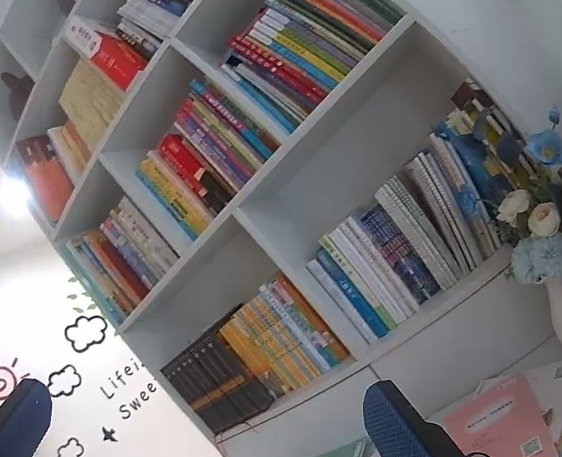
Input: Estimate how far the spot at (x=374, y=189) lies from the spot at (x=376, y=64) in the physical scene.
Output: 0.277 m
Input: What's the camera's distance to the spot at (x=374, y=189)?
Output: 0.777 m
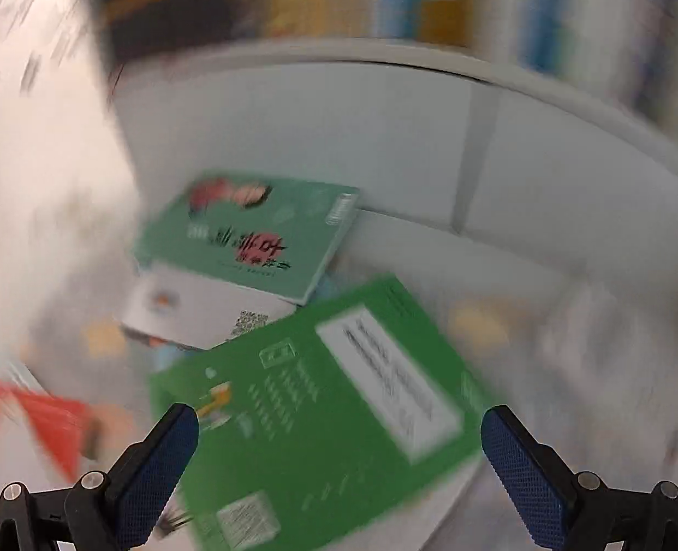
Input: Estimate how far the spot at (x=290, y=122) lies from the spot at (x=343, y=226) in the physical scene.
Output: 0.121 m
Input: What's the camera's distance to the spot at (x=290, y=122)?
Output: 0.315 m
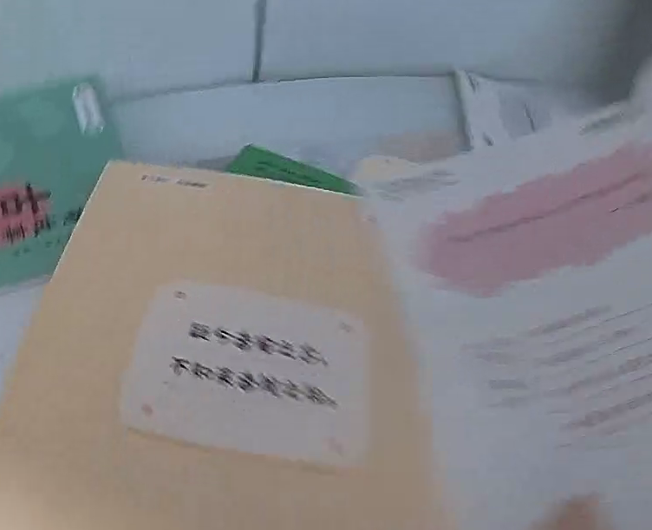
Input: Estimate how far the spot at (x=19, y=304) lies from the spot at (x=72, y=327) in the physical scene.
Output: 0.037 m
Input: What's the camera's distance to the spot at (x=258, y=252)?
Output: 0.221 m
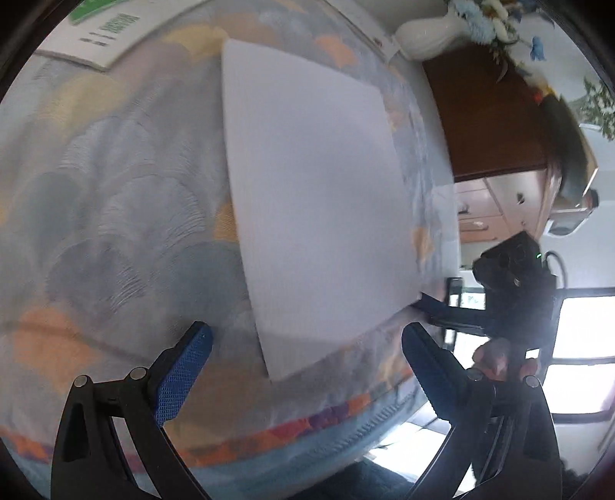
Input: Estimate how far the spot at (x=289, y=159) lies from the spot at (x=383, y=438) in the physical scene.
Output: 0.319 m
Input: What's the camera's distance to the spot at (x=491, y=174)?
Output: 0.324 m
